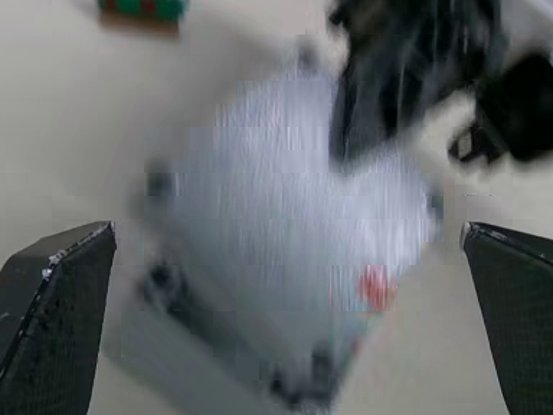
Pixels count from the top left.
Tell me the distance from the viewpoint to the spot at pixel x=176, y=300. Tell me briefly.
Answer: Roughly 15.9 cm.
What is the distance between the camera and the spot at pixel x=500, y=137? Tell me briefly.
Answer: Its depth is about 22.8 cm.
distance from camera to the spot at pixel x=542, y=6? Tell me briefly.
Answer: It's roughly 21.8 cm from the lens.
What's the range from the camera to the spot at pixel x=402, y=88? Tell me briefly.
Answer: Around 19.6 cm.
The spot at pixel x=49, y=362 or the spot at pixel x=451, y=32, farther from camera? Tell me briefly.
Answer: Looks like the spot at pixel x=451, y=32.
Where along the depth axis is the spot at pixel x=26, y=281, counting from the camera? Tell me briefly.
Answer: Roughly 6.9 cm from the viewpoint.
